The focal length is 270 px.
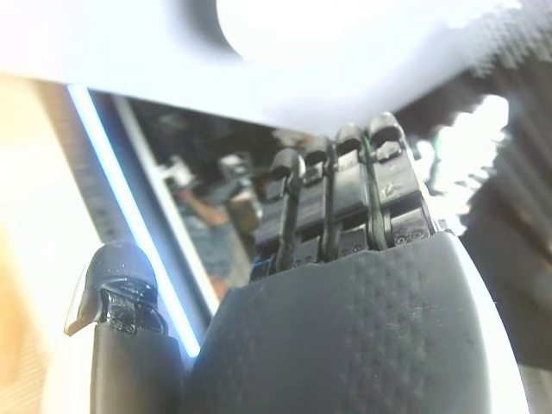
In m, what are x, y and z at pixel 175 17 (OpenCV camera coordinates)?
(-0.099, -0.161, 0.221)

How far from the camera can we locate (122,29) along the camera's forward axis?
0.209 meters

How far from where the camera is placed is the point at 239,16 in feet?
0.807

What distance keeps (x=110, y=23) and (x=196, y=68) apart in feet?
0.311

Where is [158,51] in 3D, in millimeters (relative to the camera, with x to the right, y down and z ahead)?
(-126, -147, 244)

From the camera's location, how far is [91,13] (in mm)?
186

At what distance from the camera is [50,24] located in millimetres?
179

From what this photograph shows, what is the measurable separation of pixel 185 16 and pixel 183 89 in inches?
3.72

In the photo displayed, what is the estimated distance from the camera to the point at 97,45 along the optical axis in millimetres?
210

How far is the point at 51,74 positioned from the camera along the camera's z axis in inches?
8.41

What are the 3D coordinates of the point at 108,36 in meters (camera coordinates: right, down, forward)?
(-0.149, -0.139, 0.208)

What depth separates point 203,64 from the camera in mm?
285

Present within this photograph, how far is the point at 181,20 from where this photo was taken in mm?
225

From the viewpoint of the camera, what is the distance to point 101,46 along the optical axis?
0.213 meters
